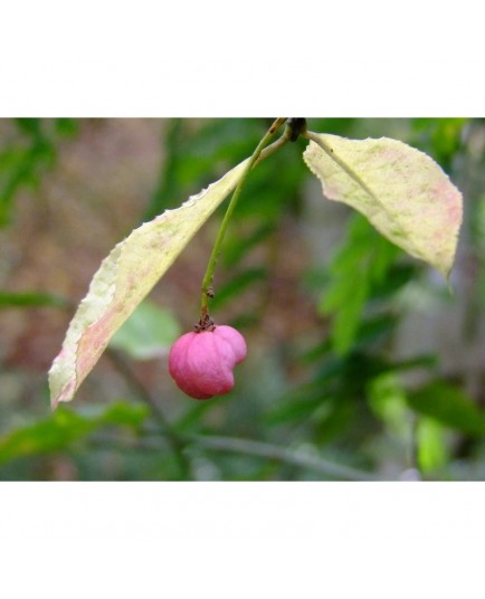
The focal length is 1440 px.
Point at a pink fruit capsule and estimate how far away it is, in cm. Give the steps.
Pixel: (207, 361)
Endpoints: (177, 383), (241, 335)
Span in the image = sqrt((241 - 177)^2 + (383 - 335)^2) = 80 px
Real span ≈ 1.3 cm
Distance = focal length * real span / span in the image = 1440 * 1.3 / 80 = 23.4 cm
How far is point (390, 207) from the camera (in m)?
0.221
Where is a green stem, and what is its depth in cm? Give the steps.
Pixel: (231, 208)
Endpoints: (200, 322), (276, 119)
Span in the image = sqrt((276 - 200)^2 + (322 - 119)^2) = 217 px
Real span ≈ 3.3 cm
Distance = focal length * real span / span in the image = 1440 * 3.3 / 217 = 21.9 cm
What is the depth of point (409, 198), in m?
0.218
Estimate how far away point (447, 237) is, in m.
0.211
